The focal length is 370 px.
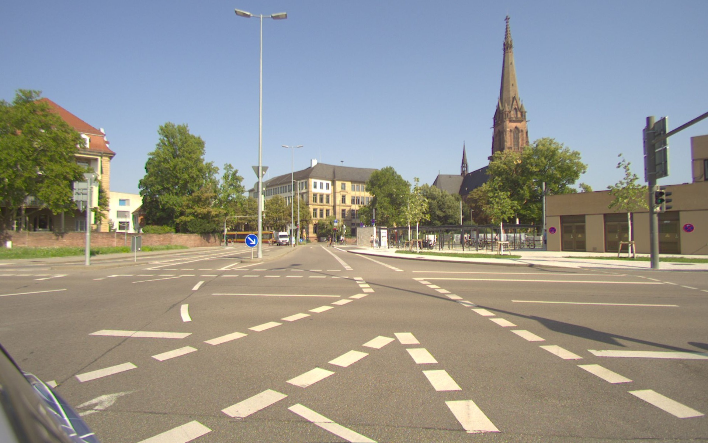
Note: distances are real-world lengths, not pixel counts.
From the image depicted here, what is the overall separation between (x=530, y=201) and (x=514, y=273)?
70.4 m

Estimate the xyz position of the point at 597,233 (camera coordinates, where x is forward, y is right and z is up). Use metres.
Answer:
(27.80, 18.82, -0.97)

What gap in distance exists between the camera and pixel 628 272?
13251mm

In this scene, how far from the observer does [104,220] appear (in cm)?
5086

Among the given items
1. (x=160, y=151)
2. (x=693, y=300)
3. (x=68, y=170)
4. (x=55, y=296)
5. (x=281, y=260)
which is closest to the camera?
(x=693, y=300)

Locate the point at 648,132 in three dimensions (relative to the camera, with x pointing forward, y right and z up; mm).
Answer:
(15380, 12538, 3567)

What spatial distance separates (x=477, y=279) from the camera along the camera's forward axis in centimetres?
1093

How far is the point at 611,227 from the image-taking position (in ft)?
90.0

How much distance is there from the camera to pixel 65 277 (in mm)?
12155

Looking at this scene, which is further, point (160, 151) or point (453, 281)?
point (160, 151)

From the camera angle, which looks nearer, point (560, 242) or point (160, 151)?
point (560, 242)

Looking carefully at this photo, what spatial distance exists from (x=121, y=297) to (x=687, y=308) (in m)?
11.5

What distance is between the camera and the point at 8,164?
39.1m

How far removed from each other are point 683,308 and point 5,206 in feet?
202

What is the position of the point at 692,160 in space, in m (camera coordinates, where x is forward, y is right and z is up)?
(23.59, 22.07, 3.76)

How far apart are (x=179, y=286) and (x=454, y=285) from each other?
7.31 metres

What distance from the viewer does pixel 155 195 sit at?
79.8 meters

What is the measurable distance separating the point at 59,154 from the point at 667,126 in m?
58.5

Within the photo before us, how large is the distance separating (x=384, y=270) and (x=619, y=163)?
16.6m

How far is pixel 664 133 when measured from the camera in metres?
15.1

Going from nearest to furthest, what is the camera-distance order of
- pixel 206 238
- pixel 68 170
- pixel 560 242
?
pixel 560 242 → pixel 68 170 → pixel 206 238

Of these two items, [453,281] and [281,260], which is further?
[281,260]

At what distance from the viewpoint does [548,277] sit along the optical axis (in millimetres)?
11261
